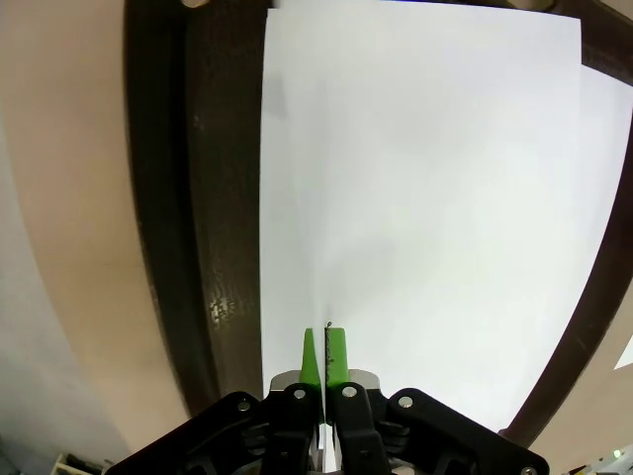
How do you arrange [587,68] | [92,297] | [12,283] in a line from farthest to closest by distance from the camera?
[12,283], [92,297], [587,68]

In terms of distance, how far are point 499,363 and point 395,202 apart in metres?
0.154

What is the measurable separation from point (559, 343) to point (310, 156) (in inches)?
9.02

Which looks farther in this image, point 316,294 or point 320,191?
point 316,294

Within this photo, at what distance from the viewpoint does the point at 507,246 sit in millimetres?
182

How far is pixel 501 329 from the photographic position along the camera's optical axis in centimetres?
20.8

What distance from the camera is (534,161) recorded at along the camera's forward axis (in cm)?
16.0

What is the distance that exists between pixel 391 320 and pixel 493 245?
2.81 inches

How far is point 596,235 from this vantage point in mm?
178

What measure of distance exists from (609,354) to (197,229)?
14.11 inches

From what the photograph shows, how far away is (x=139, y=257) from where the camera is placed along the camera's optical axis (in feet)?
0.614

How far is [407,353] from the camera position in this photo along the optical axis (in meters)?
0.207

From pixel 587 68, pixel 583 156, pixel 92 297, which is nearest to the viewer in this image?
pixel 587 68

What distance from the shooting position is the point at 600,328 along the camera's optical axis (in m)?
0.186

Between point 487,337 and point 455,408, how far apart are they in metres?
0.077

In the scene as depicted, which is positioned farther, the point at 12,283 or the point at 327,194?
the point at 12,283

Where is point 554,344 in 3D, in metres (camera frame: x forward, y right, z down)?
(0.218, 0.182, 0.082)

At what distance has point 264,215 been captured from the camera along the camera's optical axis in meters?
0.173

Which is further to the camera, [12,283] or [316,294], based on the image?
[12,283]

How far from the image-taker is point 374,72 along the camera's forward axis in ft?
0.471

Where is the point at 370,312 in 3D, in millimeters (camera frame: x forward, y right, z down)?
(194, 31, 42)

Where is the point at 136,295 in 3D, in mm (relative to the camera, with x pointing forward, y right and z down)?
(199, -109, 36)

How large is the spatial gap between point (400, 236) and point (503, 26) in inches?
4.68
